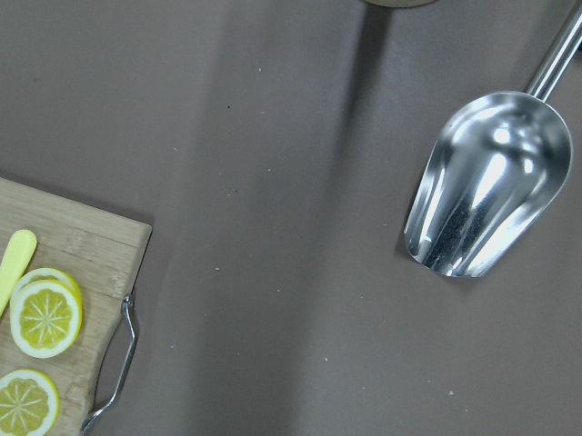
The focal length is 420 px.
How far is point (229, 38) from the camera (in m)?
0.381
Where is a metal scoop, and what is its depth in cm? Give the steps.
Position in the image: (487, 185)
Opposite edges: (468, 103), (561, 188)
Span in the image = √((561 - 468)² + (188 - 103)²) = 126 px
Physical span ≈ 9.4 cm
Distance from the camera = focal length × physical span / span in the image = 420 × 9.4 / 126 = 31.3 cm
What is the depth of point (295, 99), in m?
0.371
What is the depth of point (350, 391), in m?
0.343
